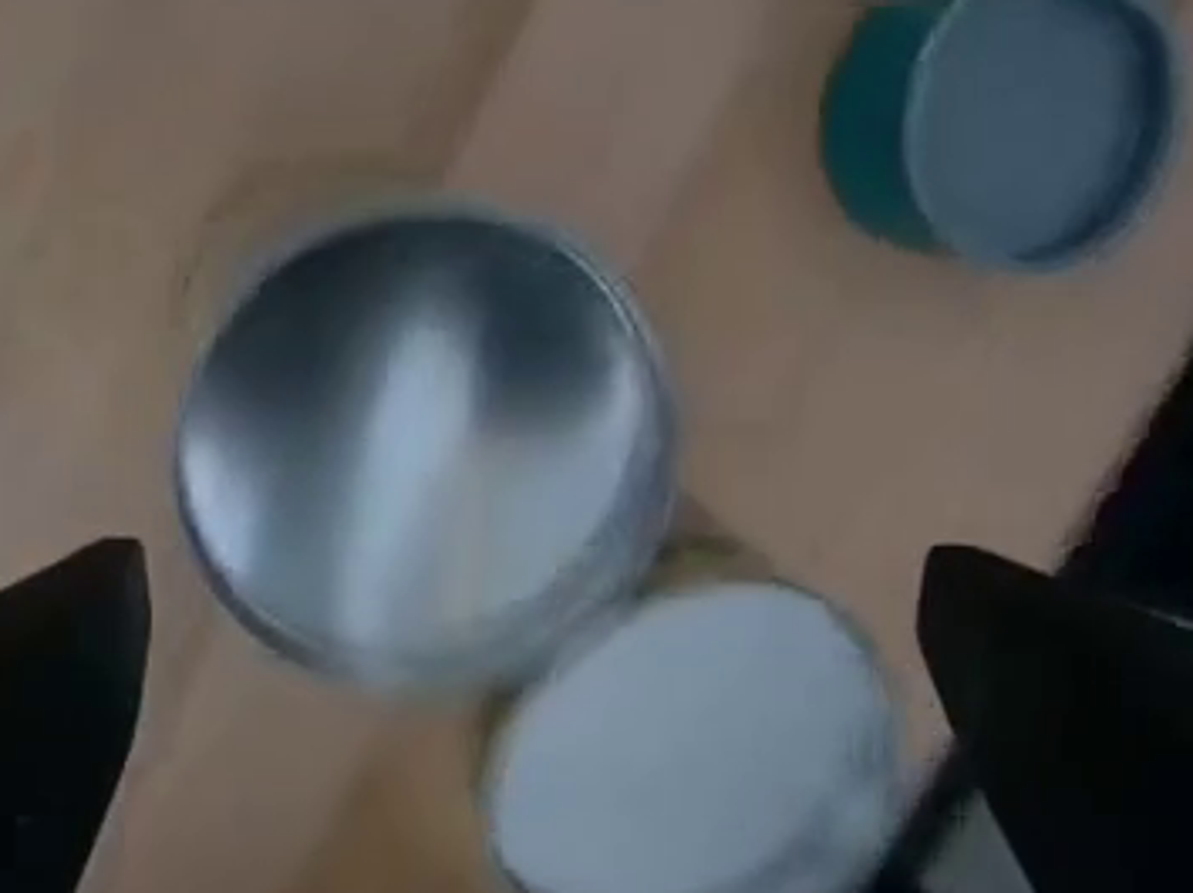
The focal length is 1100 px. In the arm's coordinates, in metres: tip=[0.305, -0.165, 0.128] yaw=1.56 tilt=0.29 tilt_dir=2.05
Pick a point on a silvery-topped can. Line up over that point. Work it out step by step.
Silvery-topped can: at (422, 443)
Going straight down, the gripper lands at: (453, 486)
Gap right in the image ≈ -0.004 m
Gap up in the image ≈ 0.006 m
Image right, in the arm's axes = (cos(yaw), sin(yaw)) = (cos(1.56), sin(1.56)) = (0.011, 1.000)
Image up, in the arm's axes = (-sin(yaw), cos(yaw)) = (-1.000, 0.011)
Move = gap right × image right + gap up × image up = -0.004 × (0.011, 1.000) + 0.006 × (-1.000, 0.011) = (-0.006, -0.004) m
Target = tip + move = (0.305, -0.165) + (-0.006, -0.004) = (0.299, -0.169) m
Length of the move = √((-0.006)² + (-0.004)²) = 0.007 m
Lined up before the move (within 0.02 m)? 0.007 < 0.02, so yes
